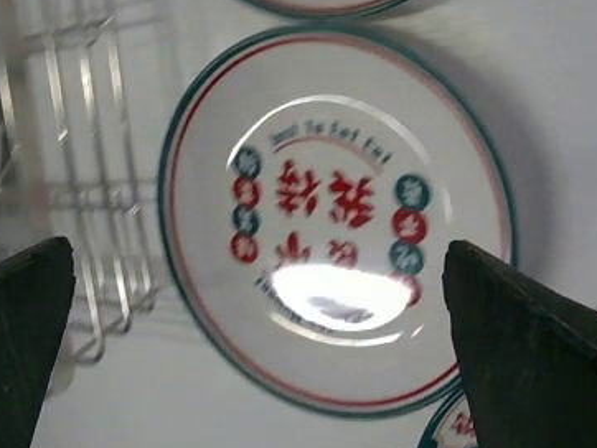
Is the end effector positioned to the left of the plate at [325, 165]? True or false?
=> true
Does the gripper overshoot the plate at [325, 165] with its fingertips when it advances 18 centimetres in its pointing direction? True or false?
=> true
